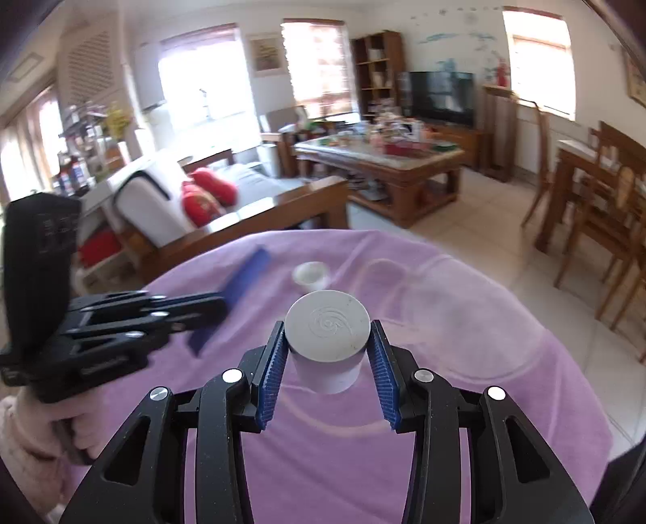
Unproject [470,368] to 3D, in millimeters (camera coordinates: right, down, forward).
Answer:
(117, 78, 163)

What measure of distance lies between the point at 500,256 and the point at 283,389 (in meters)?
1.602

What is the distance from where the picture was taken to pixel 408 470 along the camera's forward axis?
0.381ft

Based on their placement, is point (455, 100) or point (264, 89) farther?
point (264, 89)

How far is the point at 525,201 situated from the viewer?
1.769 metres

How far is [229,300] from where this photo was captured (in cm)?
14.7

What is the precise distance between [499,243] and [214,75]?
350.2 centimetres

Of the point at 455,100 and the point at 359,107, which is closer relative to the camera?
the point at 455,100

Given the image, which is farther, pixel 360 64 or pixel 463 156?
pixel 360 64

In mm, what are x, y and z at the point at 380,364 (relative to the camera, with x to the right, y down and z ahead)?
(22, 36, 90)

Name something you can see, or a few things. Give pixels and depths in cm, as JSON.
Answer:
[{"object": "white cup-like container", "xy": [328, 343], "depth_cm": 9.9}]

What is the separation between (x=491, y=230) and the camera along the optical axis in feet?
4.891

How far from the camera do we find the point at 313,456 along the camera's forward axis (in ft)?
0.440

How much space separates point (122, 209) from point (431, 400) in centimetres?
93.6

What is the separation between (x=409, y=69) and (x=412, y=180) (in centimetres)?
281.1

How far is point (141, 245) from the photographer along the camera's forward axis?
707 millimetres

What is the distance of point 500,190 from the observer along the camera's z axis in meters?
1.976

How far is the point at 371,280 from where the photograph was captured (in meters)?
0.255
